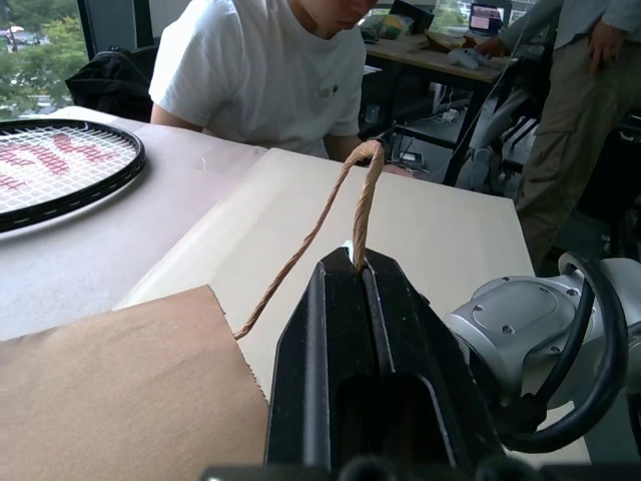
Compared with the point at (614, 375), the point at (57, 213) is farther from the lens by 27.1 centimetres.
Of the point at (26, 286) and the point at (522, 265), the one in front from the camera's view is the point at (26, 286).
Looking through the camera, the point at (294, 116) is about 81.4 centimetres away.
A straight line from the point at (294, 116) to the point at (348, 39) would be 19.8 centimetres long.
